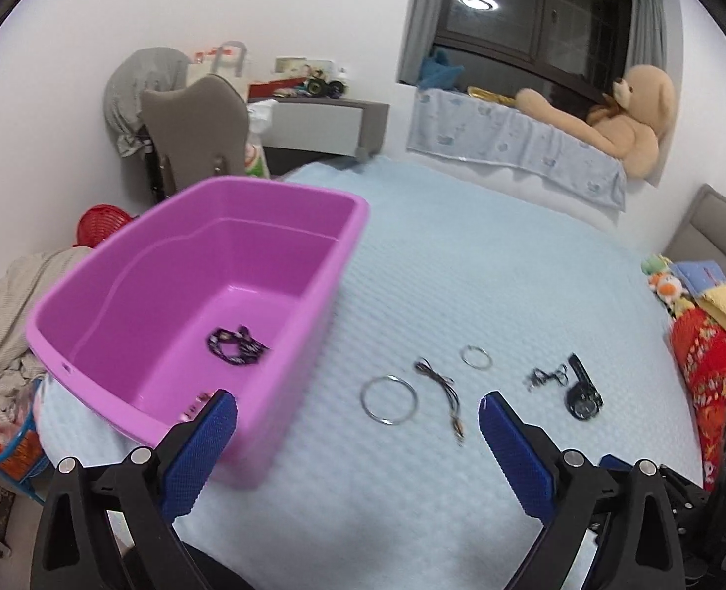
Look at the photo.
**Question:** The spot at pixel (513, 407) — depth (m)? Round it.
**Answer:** About 0.37 m.

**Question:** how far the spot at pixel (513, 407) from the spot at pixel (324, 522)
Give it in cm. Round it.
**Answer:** About 30 cm.

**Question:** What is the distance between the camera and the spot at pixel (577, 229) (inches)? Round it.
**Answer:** About 43 in.

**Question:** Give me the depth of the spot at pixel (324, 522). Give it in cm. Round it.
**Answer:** About 24 cm.

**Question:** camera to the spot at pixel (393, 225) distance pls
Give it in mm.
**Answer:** About 745 mm.

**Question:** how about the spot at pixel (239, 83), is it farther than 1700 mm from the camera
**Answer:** No.

